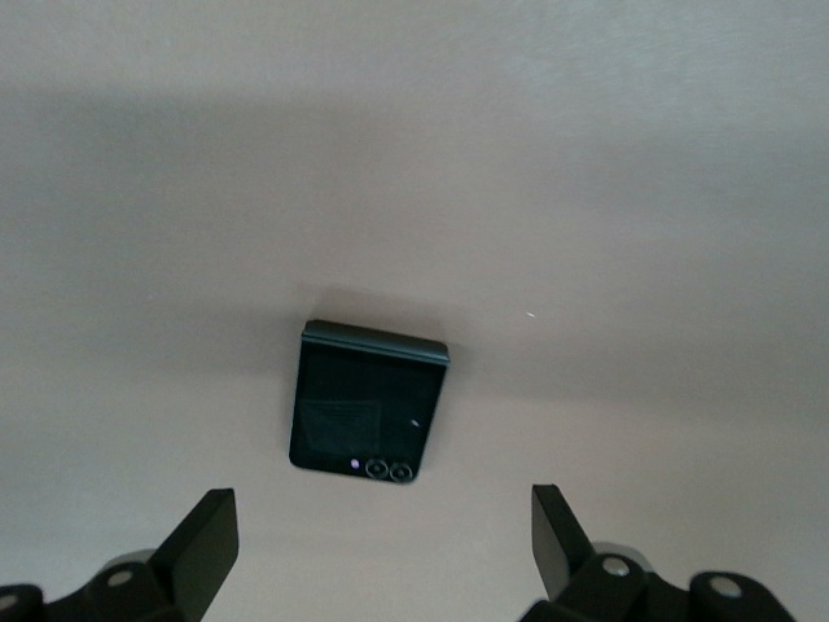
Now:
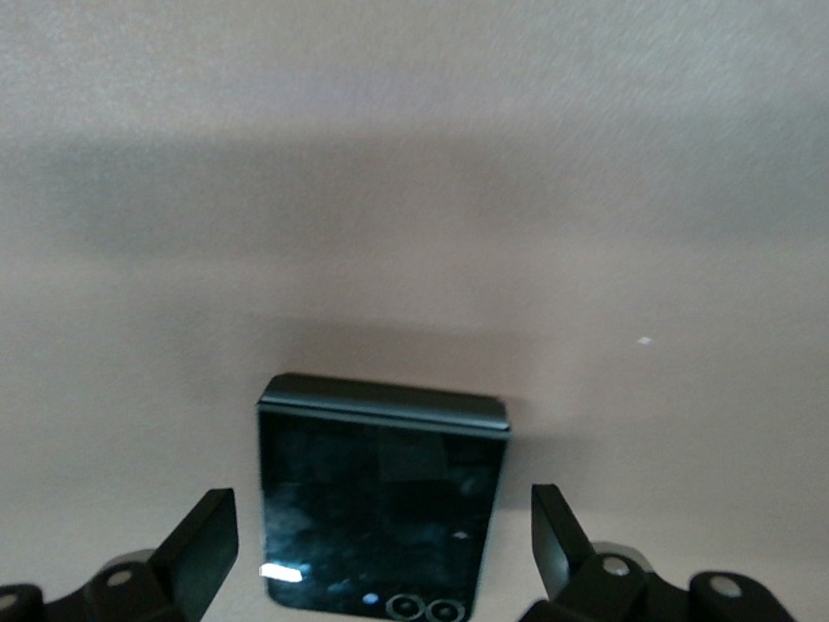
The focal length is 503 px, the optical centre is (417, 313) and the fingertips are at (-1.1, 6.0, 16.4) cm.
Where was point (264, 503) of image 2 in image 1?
[296, 399]
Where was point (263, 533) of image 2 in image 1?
[292, 417]
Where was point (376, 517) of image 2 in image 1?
[364, 411]
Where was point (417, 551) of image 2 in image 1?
[387, 433]
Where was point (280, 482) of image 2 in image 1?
[308, 385]
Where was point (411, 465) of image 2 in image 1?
[389, 379]
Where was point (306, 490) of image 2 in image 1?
[323, 392]
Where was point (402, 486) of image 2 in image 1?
[382, 391]
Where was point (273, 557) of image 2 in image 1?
[296, 434]
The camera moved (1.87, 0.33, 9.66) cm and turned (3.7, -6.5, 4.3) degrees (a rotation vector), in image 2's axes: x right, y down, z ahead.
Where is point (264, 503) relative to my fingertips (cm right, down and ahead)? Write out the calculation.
Match in image 1: (296, 399)
Lens distortion: small
Without the rotation = (296, 399) rotated by (-3.7, 6.5, -4.3) degrees = (362, 437)
Shift in x = 362 - 264 = 98 px
Pixels from centre = 362 - 417 = -55 px
Depth = (focal length * move right - pixels from centre * move ahead) / shift = (503 * 1.87 - (-55) * 9.66) / 98 = (940.61 - (-531.3)) / 98 = 1471.91 / 98 = 15.0 cm
Right of the camera = (x - centre x) * depth / focal length = (264 - 417) * 15.0 / 503 = -4.6 cm
Down from the camera = (y - centre y) * depth / focal length = (503 - 313) * 15.0 / 503 = 5.7 cm
Offset = (right, down, depth) - fingertips = (-4.6, 5.7, 15.0) - (-1.1, 6.0, 16.4) = (-3.5, -0.3, -1.4) cm
Between the fingers? maybe
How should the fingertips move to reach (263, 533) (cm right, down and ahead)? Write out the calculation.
Match in image 1: (292, 417)
Lens distortion: small
Without the rotation = (292, 417) rotated by (-3.7, 6.5, -4.3) degrees = (359, 456)
Shift in x = 359 - 263 = 96 px
Pixels from centre = 359 - 417 = -58 px
Depth = (focal length * move right - pixels from centre * move ahead) / shift = (503 * 1.87 - (-58) * 9.66) / 96 = (940.61 - (-560.28)) / 96 = 1500.89 / 96 = 15.6 cm
Right of the camera = (x - centre x) * depth / focal length = (263 - 417) * 15.6 / 503 = -4.8 cm
Down from the camera = (y - centre y) * depth / focal length = (533 - 313) * 15.6 / 503 = 6.8 cm
Offset = (right, down, depth) - fingertips = (-4.8, 6.8, 15.6) - (-1.1, 6.0, 16.4) = (-3.7, 0.8, -0.8) cm
Between the fingers? maybe
